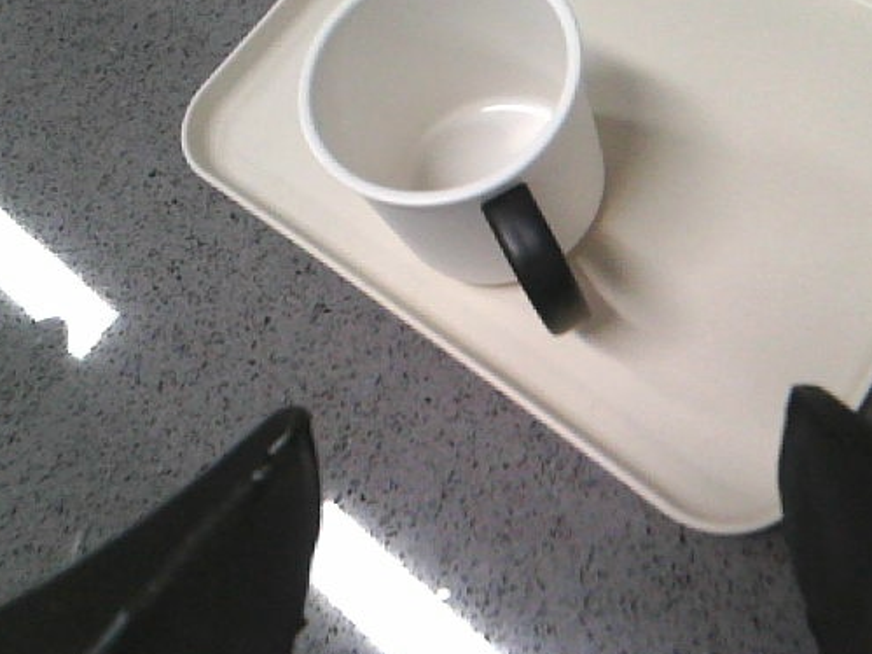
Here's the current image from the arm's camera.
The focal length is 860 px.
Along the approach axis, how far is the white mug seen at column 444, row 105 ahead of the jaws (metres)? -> About 0.248 metres, forward only.
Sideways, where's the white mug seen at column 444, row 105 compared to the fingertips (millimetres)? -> Around 45 millimetres left.
